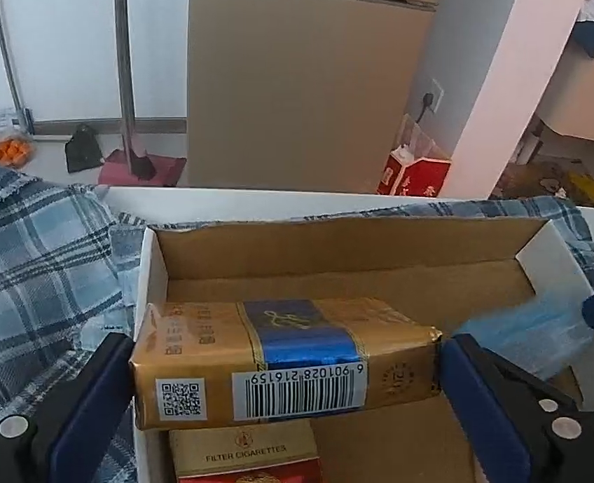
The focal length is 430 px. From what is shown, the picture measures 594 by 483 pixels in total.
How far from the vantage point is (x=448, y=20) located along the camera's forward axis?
114.6cm

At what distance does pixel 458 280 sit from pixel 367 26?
724mm

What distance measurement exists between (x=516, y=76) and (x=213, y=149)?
84.1 cm

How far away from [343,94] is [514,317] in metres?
0.830

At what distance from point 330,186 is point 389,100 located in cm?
29.1

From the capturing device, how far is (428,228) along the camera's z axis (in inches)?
8.88

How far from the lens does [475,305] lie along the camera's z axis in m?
0.237

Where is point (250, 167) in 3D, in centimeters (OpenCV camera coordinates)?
(-11.6, -18.2, 105.7)

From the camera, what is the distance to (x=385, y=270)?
0.241 meters

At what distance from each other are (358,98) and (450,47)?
0.476 meters

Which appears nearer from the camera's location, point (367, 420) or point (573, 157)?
point (367, 420)

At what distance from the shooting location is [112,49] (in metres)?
1.212

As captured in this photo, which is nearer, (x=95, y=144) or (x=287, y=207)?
(x=287, y=207)

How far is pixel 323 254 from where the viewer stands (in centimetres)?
22.2

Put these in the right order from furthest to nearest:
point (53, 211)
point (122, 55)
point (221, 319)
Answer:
point (122, 55)
point (53, 211)
point (221, 319)

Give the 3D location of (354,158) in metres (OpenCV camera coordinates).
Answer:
(0.147, -0.211, 1.076)

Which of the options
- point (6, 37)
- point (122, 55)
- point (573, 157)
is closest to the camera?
point (122, 55)

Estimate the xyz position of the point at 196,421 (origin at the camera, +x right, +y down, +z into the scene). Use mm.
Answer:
(-25, 46, 101)

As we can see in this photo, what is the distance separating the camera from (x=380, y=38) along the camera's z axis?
32.55 inches

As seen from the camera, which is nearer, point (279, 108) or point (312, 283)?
point (312, 283)

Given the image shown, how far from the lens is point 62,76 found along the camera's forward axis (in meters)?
1.240

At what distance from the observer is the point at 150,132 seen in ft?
4.706

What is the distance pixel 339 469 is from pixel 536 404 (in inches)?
4.53
